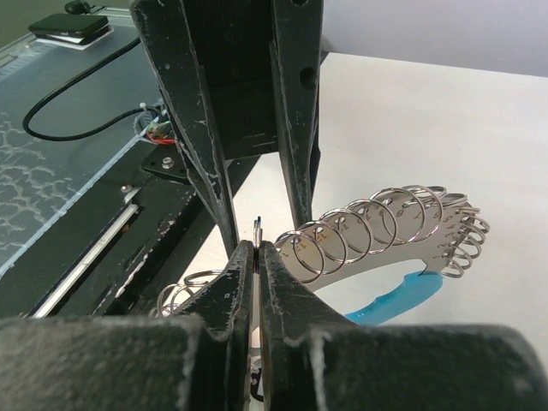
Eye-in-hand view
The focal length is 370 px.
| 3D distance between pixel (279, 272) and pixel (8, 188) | 44.1 centimetres |
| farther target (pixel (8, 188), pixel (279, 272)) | pixel (8, 188) |
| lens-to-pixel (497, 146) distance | 41.3 centimetres |
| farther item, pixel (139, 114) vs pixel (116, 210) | pixel (139, 114) |
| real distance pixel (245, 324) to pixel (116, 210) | 35.2 centimetres |
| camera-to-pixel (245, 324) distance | 7.1 centimetres |
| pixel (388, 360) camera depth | 3.2 centimetres |
